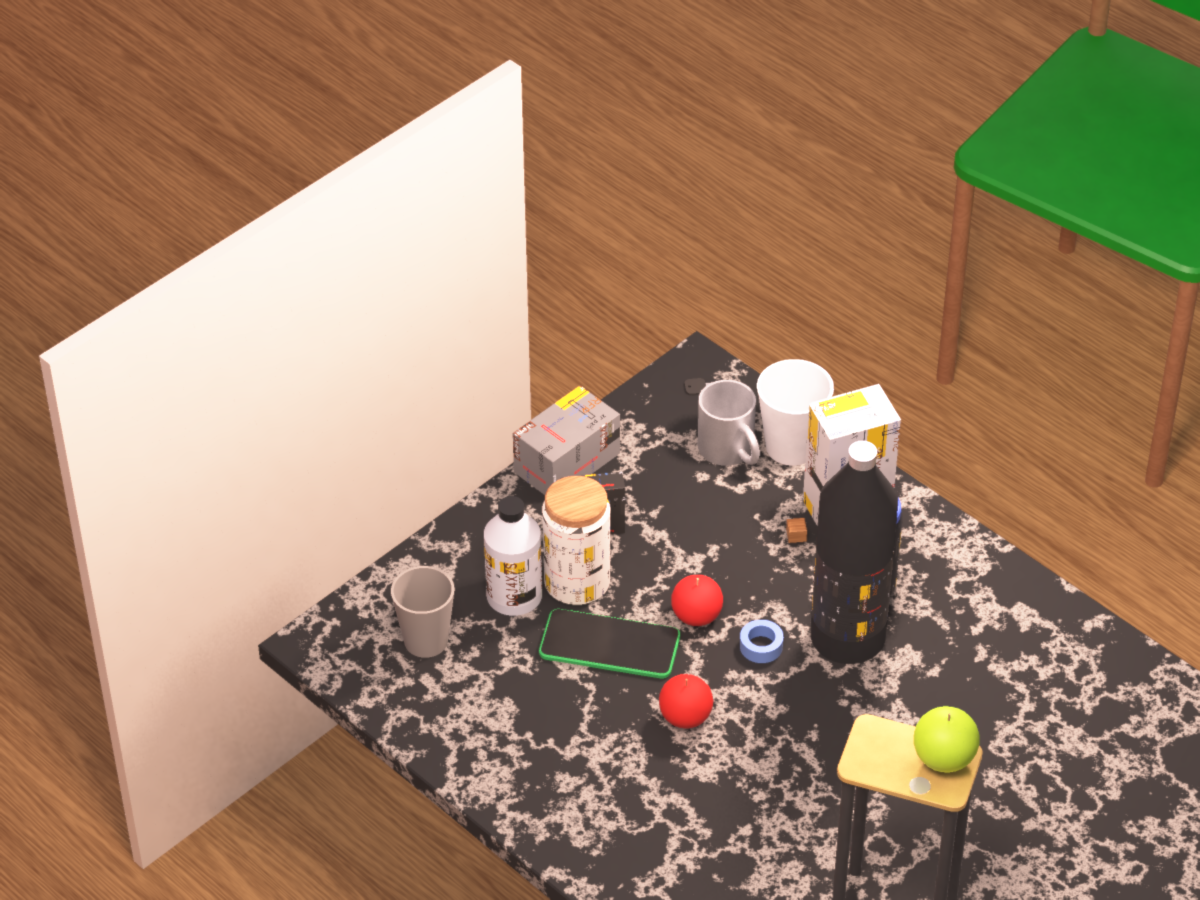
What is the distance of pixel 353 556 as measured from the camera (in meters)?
4.33

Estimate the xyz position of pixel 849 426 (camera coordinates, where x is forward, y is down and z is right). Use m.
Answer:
(3.660, -0.027, 0.291)

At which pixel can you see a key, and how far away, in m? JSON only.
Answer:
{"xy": [695, 386], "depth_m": 3.941}

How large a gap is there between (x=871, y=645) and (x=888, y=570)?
0.12m

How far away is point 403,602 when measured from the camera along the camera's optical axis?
11.913ft

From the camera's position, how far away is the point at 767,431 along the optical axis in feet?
12.55

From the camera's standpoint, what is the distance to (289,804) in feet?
14.53

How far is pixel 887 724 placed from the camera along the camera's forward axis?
127.40 inches

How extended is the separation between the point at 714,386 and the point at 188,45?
206.7 cm

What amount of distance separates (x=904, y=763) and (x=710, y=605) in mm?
493

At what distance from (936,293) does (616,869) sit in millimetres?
1934

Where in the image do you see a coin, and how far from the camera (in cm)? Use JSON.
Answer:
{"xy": [919, 785], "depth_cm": 317.9}

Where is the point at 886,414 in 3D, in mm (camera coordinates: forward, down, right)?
(3674, -42, 336)

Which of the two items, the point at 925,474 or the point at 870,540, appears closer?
the point at 870,540

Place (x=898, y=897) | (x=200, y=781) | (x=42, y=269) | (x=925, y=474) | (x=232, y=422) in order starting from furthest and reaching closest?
(x=42, y=269) > (x=925, y=474) > (x=200, y=781) > (x=232, y=422) > (x=898, y=897)

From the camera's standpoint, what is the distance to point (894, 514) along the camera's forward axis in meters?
3.48

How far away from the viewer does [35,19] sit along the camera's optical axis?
5652 mm

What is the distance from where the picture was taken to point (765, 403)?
3.78 meters

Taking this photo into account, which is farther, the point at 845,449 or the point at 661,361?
the point at 661,361
